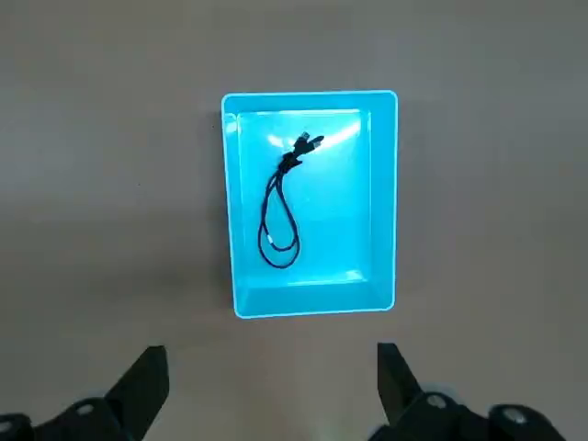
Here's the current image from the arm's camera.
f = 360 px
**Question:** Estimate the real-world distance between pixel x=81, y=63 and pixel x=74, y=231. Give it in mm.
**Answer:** ~267 millimetres

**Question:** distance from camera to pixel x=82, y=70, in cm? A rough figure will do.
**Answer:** Maybe 55 centimetres.

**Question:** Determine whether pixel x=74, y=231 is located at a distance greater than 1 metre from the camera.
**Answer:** No

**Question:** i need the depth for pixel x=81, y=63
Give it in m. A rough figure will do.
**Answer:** Maybe 0.55 metres.

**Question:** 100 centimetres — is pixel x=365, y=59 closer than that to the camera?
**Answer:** Yes

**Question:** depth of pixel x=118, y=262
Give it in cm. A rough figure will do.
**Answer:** Approximately 60 centimetres.

